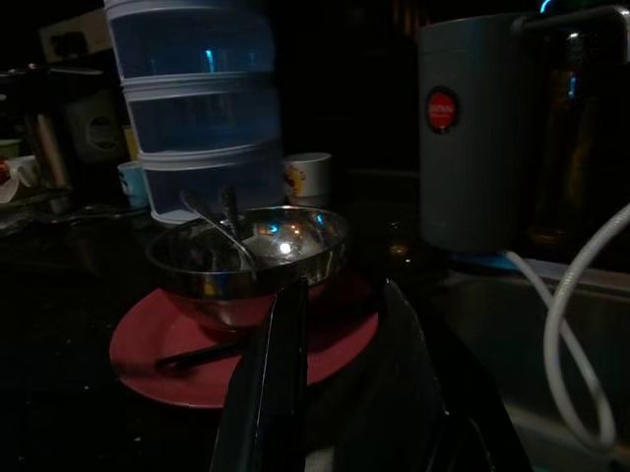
I need to know: is the point at (x=46, y=136) over 90 centimeters from the camera? True or false? false
I need to know: is the point at (x=57, y=372) over 10 centimeters from the camera? True or false? true
I need to know: is the point at (x=500, y=262) over 24 centimeters from the camera? True or false? true
I need to know: is the point at (x=195, y=303) over 10 centimeters from the camera? True or false? true
I need to know: is the point at (x=460, y=136) over 60 centimeters from the camera? True or false? false
I need to know: is the point at (x=219, y=321) over 59 centimeters from the camera? True or false? false
distance camera the point at (x=408, y=220)
Tell me briefly. Estimated at 54.8 centimeters.
